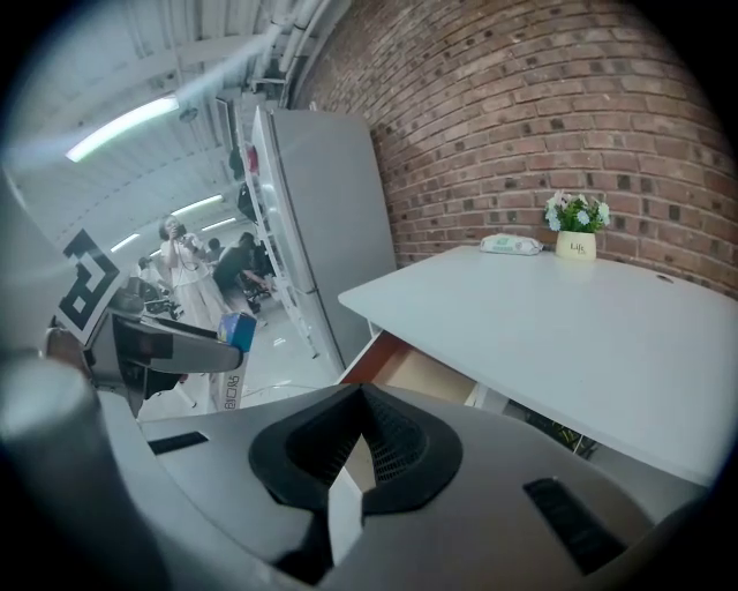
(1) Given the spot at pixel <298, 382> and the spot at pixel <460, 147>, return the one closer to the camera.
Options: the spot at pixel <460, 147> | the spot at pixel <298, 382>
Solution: the spot at pixel <460, 147>
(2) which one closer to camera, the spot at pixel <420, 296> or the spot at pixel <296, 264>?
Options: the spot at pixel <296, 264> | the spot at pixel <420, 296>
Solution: the spot at pixel <420, 296>
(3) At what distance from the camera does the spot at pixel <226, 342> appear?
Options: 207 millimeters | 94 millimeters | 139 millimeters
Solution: 139 millimeters
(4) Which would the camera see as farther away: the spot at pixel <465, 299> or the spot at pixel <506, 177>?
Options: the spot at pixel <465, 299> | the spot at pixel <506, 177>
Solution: the spot at pixel <506, 177>
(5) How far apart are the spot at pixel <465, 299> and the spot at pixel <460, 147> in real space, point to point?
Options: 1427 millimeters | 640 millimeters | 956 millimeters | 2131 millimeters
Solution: 640 millimeters
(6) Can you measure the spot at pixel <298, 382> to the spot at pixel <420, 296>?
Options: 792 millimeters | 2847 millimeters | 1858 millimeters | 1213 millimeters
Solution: 1213 millimeters
